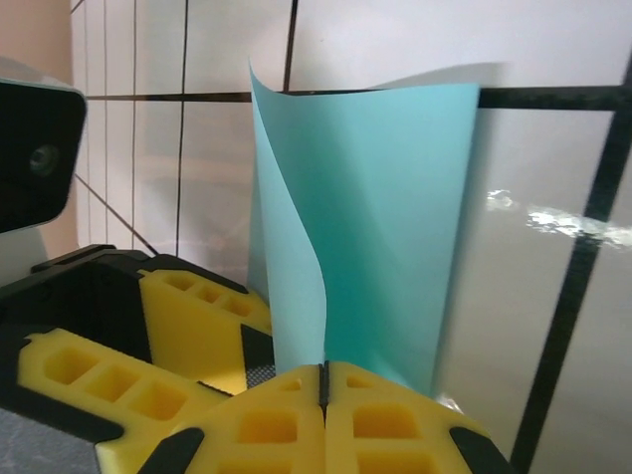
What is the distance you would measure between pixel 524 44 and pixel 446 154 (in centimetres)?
2.5

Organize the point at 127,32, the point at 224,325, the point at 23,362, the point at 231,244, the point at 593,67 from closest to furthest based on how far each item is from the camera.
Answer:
1. the point at 593,67
2. the point at 23,362
3. the point at 224,325
4. the point at 231,244
5. the point at 127,32

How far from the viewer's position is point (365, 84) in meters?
0.106

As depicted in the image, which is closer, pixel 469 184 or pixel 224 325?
pixel 469 184

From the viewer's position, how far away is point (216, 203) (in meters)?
0.185

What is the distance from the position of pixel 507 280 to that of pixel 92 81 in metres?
0.459

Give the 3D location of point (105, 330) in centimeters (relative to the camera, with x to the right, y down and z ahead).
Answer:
(-7.7, 3.4, 14.2)

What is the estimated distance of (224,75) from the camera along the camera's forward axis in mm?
171

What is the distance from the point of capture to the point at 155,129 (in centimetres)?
25.1

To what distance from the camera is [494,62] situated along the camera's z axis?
0.257 feet

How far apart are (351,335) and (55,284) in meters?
0.096

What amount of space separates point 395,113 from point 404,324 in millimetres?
53

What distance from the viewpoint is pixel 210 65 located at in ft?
0.596

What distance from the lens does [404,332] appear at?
0.329 ft

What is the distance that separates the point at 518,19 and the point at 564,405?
7.3cm

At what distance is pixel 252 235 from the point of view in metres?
0.160

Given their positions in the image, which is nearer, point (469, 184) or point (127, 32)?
point (469, 184)

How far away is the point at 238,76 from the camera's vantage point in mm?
161

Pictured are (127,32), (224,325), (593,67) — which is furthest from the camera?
(127,32)

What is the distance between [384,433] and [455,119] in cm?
6.6

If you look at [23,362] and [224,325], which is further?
[224,325]

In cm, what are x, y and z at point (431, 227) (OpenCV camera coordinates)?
(2.7, -0.2, 9.2)

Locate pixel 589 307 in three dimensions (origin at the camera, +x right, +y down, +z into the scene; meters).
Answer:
(0.048, 0.012, 0.068)
